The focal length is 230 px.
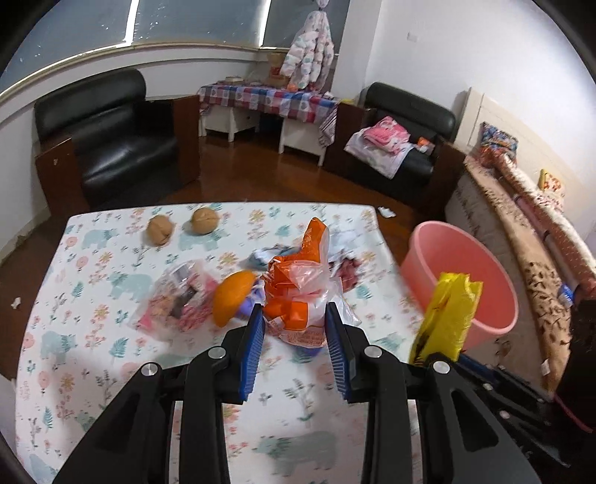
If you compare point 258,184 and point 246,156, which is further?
point 246,156

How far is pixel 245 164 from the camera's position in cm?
155.6

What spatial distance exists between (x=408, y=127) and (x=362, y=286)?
178.1 centimetres

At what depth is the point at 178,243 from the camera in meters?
0.264

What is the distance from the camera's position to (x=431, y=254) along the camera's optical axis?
374 millimetres

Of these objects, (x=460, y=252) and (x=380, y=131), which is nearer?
(x=460, y=252)

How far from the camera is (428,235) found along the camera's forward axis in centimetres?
34.1

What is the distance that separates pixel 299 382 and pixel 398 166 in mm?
1452

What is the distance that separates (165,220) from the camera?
0.250 m

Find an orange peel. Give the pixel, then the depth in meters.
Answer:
(233, 293), 0.199 meters

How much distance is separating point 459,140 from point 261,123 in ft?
6.255

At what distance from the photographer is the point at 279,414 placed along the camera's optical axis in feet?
0.507

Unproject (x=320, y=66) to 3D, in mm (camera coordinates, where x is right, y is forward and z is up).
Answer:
(198, 1434, 1537)

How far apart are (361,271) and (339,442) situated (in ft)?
0.666

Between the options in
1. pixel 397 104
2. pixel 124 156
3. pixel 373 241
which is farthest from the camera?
pixel 397 104

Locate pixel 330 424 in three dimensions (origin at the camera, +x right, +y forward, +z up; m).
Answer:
(0.029, 0.151, -0.144)

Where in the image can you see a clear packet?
(178, 293)

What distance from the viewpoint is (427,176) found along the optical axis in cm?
126.3

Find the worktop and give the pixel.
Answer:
[93, 335]

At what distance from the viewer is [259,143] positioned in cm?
190.8
